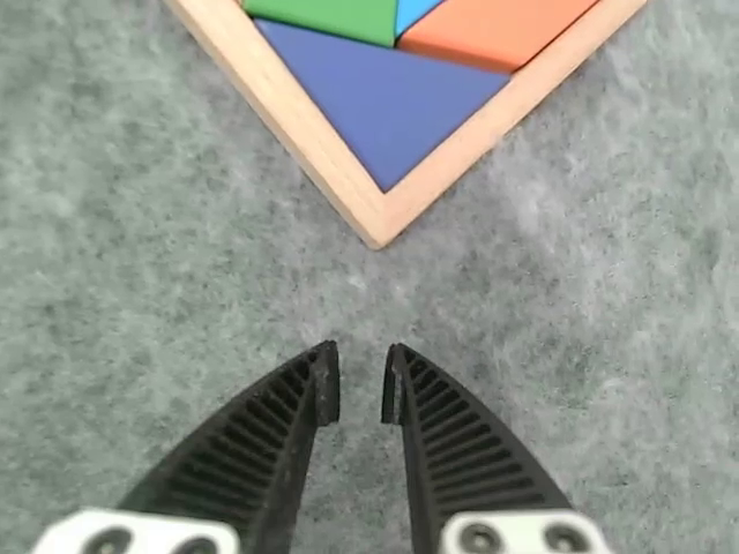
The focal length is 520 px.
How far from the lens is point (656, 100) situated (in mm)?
171

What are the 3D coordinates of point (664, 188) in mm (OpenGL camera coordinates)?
(100, 27, -175)

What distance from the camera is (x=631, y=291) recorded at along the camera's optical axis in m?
0.173

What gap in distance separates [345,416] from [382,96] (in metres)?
0.082

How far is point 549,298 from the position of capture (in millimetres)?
161

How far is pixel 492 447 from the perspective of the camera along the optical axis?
9.3 centimetres

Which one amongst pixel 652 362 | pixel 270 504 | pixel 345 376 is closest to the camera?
pixel 270 504

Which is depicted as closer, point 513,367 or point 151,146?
point 151,146

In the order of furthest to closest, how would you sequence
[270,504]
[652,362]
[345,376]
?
[652,362] > [345,376] > [270,504]

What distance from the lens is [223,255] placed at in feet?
0.410

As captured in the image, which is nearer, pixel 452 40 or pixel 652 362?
pixel 452 40

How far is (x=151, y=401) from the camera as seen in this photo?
0.392 feet

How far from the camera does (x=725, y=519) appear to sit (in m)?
0.192

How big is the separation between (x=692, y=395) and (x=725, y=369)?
18mm

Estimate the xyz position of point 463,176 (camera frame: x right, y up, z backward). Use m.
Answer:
(0.028, 0.026, -0.147)

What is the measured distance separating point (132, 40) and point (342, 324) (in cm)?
8.2

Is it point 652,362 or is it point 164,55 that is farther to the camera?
point 652,362

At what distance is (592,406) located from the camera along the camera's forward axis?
0.548 ft

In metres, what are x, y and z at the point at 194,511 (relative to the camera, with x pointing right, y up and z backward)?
(-0.026, -0.037, -0.080)

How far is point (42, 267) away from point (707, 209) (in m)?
0.201

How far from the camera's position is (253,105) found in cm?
12.1

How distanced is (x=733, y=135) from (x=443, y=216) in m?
0.120

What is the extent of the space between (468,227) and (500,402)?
0.052m
